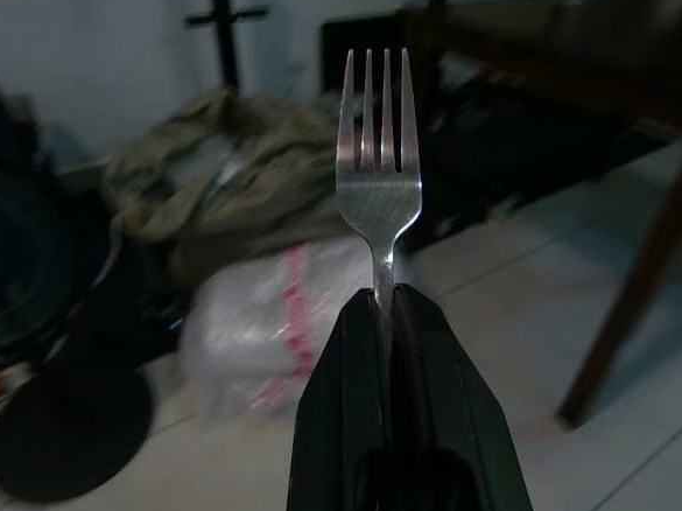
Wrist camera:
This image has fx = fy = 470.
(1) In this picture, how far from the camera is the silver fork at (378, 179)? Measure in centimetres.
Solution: about 12.3 cm
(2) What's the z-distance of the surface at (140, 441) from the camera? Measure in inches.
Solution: about 36.5 in
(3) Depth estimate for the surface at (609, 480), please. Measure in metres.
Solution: about 0.890 m
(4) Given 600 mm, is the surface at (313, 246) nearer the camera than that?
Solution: no
